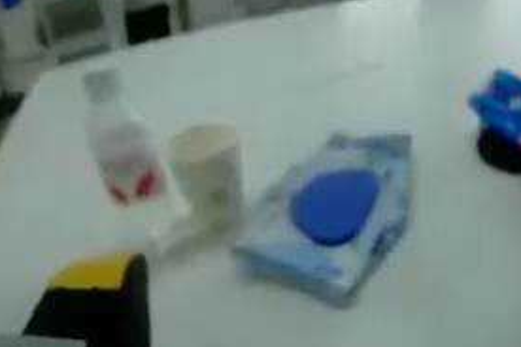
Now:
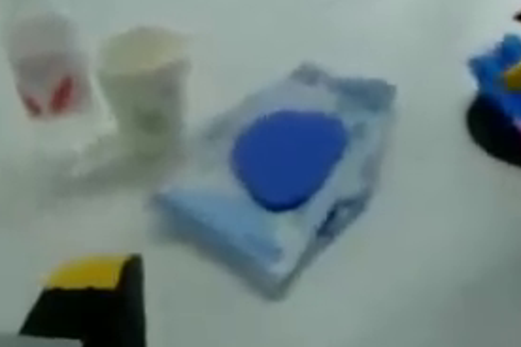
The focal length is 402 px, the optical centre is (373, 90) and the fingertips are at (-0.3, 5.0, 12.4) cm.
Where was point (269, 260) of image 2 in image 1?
[335, 278]
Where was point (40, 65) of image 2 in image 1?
[125, 160]
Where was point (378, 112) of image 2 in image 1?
[401, 158]
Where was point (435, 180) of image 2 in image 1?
[458, 199]
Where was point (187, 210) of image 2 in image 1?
[263, 255]
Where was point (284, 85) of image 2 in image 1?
[319, 153]
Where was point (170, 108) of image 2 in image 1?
[232, 184]
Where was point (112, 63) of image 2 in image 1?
[180, 154]
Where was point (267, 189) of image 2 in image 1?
[323, 230]
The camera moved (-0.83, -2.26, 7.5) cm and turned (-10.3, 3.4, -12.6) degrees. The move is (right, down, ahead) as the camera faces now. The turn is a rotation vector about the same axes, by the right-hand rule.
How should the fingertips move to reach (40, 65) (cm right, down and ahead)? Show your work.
Match in image 1: (125, 160)
Lens distortion: too large to triangulate
Estimated depth ≈ 18.3 cm
Right of the camera ≈ -20.5 cm
Down from the camera ≈ -1.6 cm
Offset = (right, down, depth) - fingertips = (-20.5, -1.6, 18.3) - (-0.3, 5.0, 12.4) = (-20.2, -6.6, 5.9) cm
Would the fingertips close on that exact spot? no
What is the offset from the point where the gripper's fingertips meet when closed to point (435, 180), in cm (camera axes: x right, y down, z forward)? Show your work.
Match in image 1: (458, 199)
Lens distortion: too large to triangulate
Estimated depth ≈ 32.2 cm
Right of the camera = (x - centre x) * depth / focal length = (435 - 373) * 32.2 / 402 = 5.0 cm
Down from the camera = (y - centre y) * depth / focal length = (180 - 90) * 32.2 / 402 = 7.2 cm
Offset = (right, down, depth) - fingertips = (5.0, 7.2, 32.2) - (-0.3, 5.0, 12.4) = (5.3, 2.2, 19.8) cm
Would the fingertips close on that exact spot? no
